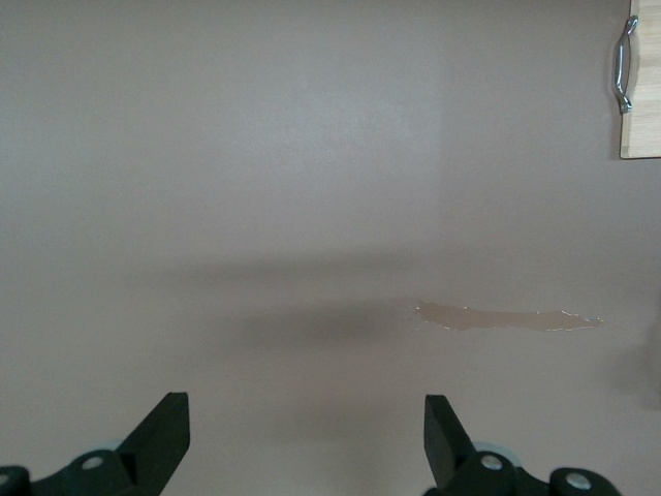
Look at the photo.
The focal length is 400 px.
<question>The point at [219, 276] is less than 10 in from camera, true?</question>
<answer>no</answer>
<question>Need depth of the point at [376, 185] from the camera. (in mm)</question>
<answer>543</answer>
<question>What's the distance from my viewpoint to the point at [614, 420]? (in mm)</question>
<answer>619</answer>
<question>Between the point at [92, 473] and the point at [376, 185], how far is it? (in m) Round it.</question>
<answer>0.48</answer>
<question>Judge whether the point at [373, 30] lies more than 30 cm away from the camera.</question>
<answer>yes</answer>
